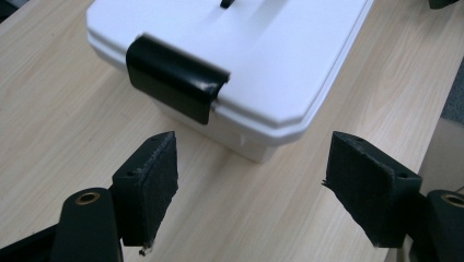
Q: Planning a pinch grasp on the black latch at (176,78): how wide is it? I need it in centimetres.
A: about 3.6 cm
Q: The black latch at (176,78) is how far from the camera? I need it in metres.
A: about 0.145 m
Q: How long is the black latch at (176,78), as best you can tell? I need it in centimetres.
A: about 6.4 cm
